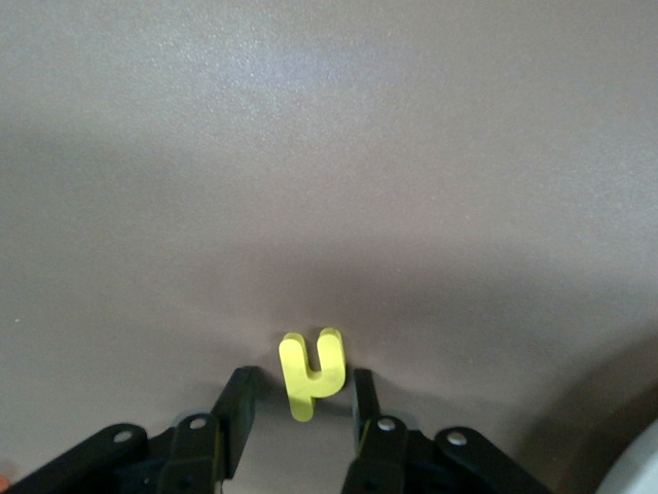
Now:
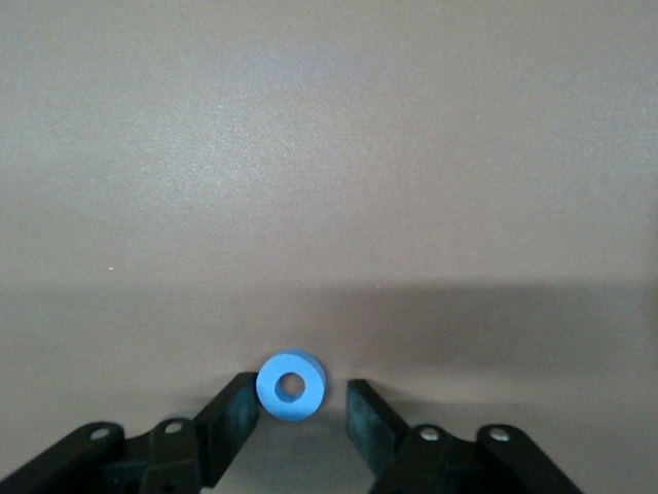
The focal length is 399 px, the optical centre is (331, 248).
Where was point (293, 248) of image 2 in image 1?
[188, 355]
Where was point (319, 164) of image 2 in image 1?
[231, 290]
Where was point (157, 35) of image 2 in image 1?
[107, 113]
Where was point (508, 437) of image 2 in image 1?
on the gripper
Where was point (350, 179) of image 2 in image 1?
[255, 313]
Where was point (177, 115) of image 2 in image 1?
[109, 199]
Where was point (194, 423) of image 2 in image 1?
on the gripper
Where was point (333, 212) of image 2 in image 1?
[232, 337]
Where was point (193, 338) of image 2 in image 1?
[80, 400]
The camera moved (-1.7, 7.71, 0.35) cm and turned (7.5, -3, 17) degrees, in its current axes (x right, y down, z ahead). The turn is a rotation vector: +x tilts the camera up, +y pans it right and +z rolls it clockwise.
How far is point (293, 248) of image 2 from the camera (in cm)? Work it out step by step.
Match in image 1: (188, 355)
Lens distortion: small
Without the rotation = (188, 355) rotated by (-7.5, 3, -17) degrees = (251, 447)
Shift in y = 447 - 248 = 199 px
Pixels from centre = 447 - 248 = 199 px
Depth = (focal length * move down - pixels from centre * move ahead) / shift = (399 * 7.71 - 199 * 0.35) / 199 = (3076.29 - 69.65) / 199 = 3006.64 / 199 = 15.1 cm
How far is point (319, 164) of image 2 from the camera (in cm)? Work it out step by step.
Match in image 1: (231, 290)
Lens distortion: small
Without the rotation = (231, 290) rotated by (-7.5, 3, -17) degrees = (275, 367)
Shift in y = 367 - 164 = 203 px
Pixels from centre = 367 - 248 = 119 px
Depth = (focal length * move down - pixels from centre * move ahead) / shift = (399 * 7.71 - 119 * 0.35) / 203 = (3076.29 - 41.65) / 203 = 3034.64 / 203 = 14.9 cm
